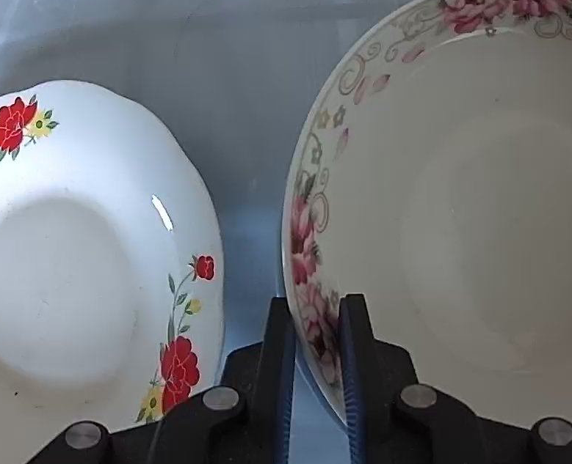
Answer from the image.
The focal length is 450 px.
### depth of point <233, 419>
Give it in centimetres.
Around 7.6 cm

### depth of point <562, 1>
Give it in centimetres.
Around 12.5 cm

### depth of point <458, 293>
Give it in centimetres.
Around 15.1 cm

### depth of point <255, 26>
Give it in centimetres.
Around 20.4 cm

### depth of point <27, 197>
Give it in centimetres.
Around 18.6 cm

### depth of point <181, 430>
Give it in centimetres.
Around 7.1 cm

